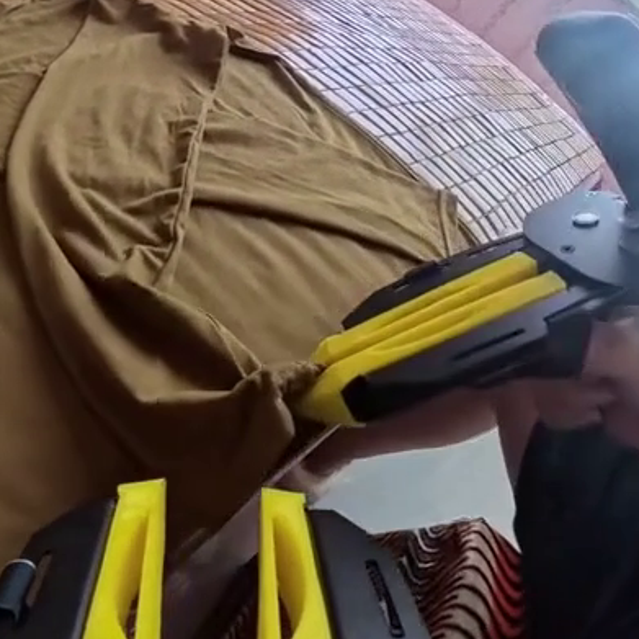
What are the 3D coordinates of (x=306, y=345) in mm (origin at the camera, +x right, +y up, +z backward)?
(-8, -16, -296)

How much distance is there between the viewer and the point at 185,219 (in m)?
0.307

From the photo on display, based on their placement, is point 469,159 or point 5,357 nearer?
point 5,357

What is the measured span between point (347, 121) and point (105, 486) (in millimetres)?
422

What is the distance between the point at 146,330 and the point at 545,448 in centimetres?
32.3

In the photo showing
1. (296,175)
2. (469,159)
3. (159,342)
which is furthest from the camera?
(469,159)

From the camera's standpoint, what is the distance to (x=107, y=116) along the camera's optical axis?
13.68 inches

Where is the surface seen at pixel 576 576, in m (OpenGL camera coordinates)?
(0.192, -0.159, -0.269)

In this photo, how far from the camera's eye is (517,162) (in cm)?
65.4

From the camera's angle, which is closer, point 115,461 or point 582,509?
point 115,461

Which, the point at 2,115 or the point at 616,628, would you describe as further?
the point at 2,115

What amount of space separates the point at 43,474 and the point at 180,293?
13.6 centimetres

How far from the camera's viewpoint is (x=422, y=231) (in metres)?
0.420

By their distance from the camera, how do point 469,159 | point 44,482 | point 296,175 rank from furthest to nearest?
point 469,159, point 296,175, point 44,482

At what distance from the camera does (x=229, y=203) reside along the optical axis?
1.113 feet

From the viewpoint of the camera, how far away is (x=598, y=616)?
22.5 cm

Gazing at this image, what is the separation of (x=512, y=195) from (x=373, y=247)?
12.04 inches

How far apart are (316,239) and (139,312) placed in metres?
0.152

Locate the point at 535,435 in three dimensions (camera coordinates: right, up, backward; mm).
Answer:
(189, -86, -375)

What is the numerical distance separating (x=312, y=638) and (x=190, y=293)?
0.239 meters

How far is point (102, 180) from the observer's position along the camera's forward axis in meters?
0.304

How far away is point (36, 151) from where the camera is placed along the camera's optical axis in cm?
29.8

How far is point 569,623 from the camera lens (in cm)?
24.5
